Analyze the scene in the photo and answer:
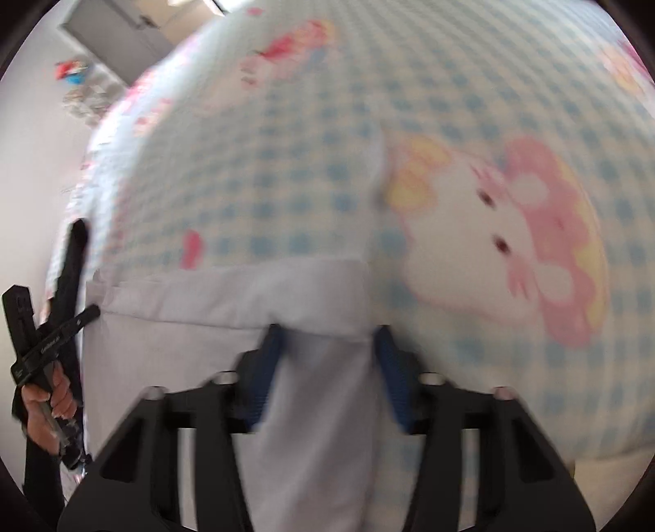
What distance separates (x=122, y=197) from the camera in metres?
0.260

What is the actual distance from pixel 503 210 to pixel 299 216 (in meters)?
0.098

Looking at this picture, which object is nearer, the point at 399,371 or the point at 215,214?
the point at 399,371

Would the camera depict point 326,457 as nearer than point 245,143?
Yes

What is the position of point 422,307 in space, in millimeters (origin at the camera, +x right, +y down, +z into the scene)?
(37, 14, 91)

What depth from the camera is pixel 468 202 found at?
0.094 metres

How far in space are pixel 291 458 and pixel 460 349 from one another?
9.6 centimetres

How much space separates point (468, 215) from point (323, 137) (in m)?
0.094

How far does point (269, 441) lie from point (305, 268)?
0.092 metres

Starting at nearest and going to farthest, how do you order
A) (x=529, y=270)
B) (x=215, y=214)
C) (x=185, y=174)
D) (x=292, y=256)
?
1. (x=529, y=270)
2. (x=292, y=256)
3. (x=215, y=214)
4. (x=185, y=174)

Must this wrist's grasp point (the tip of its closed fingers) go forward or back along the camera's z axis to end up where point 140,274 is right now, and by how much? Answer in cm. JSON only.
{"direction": "forward", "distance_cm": 4.7}

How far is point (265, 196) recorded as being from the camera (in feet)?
0.457

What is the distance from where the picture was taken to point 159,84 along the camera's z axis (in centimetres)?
37.5

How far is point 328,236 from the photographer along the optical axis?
4.55 inches

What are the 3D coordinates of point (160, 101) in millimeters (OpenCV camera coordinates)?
(-328, -332, 329)

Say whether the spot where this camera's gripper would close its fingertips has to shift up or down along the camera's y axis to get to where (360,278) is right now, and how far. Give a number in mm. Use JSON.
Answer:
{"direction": "up", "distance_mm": 33}

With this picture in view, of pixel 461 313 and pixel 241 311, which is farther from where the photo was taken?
pixel 241 311

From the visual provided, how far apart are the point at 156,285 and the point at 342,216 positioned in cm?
14.9

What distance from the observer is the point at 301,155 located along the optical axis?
0.138 metres

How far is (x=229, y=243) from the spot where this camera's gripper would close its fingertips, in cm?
7.9

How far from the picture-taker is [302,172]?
13.4cm

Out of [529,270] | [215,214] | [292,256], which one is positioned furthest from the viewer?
[215,214]

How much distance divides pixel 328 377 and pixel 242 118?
209 millimetres

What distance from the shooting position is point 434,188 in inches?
4.00

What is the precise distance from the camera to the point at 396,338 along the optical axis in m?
0.092

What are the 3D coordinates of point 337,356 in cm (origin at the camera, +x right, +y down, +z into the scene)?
(0.5, 3.8, 10.8)

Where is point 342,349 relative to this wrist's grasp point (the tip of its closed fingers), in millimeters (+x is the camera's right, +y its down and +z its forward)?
(6, -1, -22)
